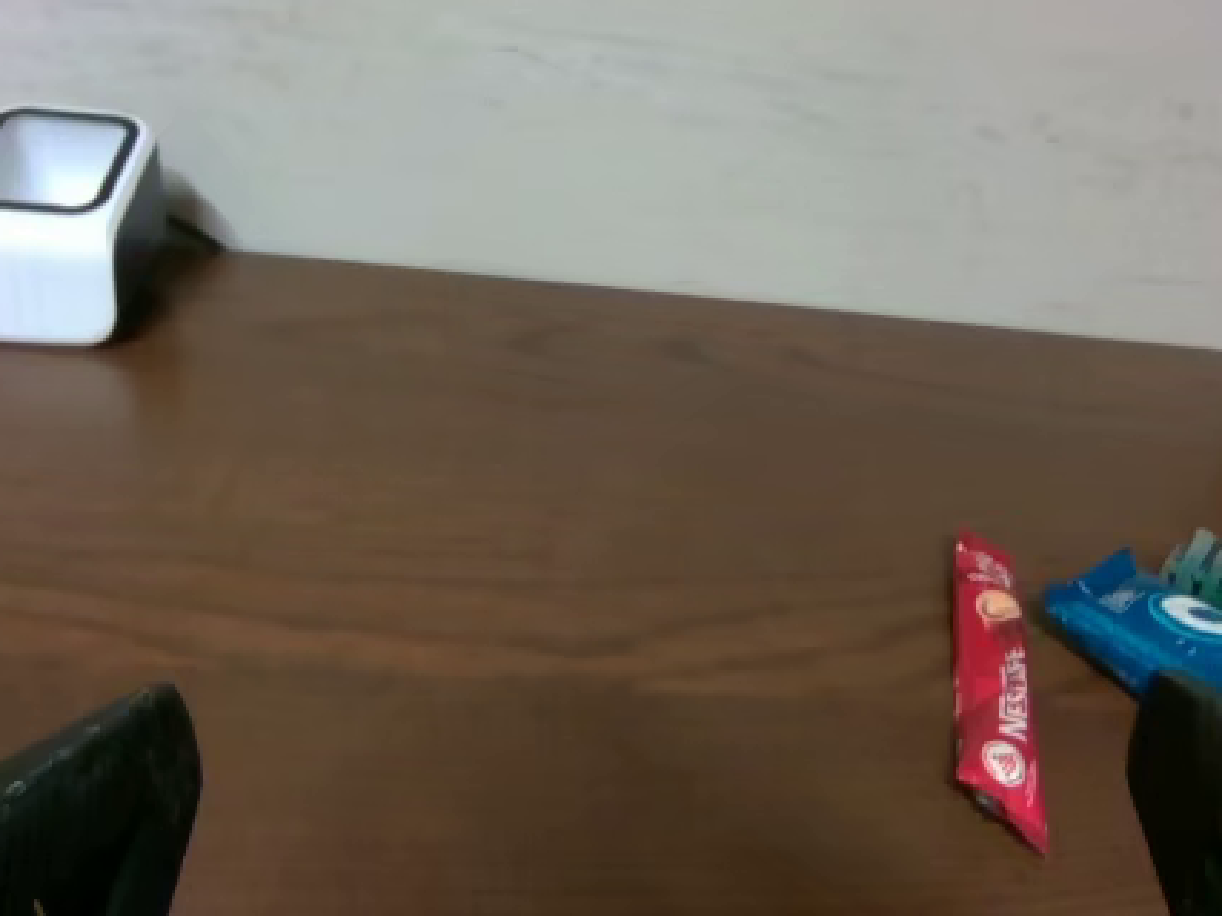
> How far back from the lens is the red snack bar?
about 0.318 m
> From this vantage point, how far off is the blue packet?
about 0.352 m
> Report the point-to-point distance between the red snack bar at (x=994, y=731) and the blue packet at (x=1143, y=628).
about 0.082 m
> Any idea how wide the red snack bar is?
about 0.025 m
